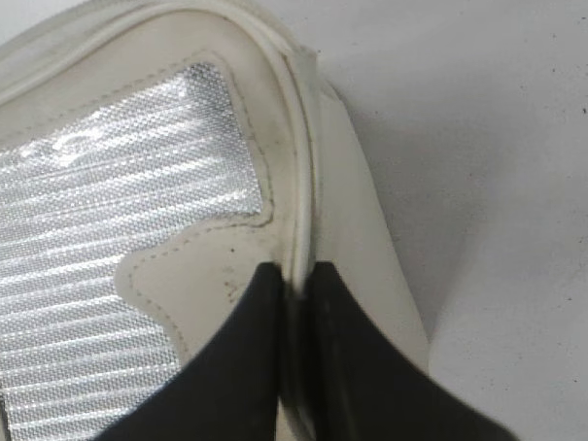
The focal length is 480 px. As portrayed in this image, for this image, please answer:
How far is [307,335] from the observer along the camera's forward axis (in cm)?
10.5

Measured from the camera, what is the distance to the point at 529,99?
0.22 metres

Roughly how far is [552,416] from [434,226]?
0.11 meters

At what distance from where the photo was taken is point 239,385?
7.1 centimetres

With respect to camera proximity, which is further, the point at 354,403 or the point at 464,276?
the point at 464,276

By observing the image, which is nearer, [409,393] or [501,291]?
[409,393]

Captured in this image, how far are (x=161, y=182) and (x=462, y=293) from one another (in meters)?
0.16

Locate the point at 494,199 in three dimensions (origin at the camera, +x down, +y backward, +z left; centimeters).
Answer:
(-1.0, -23.1, -9.7)

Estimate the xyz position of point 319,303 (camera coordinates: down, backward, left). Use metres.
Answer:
(0.017, -0.096, -0.005)

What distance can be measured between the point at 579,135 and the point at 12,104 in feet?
0.83

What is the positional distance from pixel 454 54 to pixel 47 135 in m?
0.19

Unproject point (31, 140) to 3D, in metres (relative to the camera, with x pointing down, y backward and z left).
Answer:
(-0.034, -0.206, 0.112)

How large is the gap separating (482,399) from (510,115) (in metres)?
0.14

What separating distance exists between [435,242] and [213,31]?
145 millimetres

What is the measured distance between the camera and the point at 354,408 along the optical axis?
64mm

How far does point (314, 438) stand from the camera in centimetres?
10.5

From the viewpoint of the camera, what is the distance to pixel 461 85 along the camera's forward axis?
0.23 metres

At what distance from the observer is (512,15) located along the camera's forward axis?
21.6 cm

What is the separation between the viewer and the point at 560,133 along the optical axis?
0.721 ft

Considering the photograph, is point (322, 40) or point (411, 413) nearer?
point (411, 413)

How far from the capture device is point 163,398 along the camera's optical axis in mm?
68
